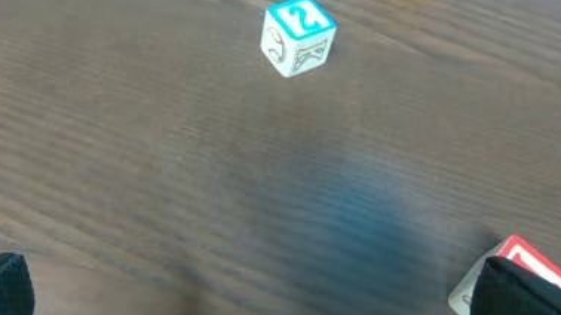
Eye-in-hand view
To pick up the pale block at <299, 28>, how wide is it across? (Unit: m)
Just about 0.040m.
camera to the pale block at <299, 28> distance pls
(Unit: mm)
258mm.
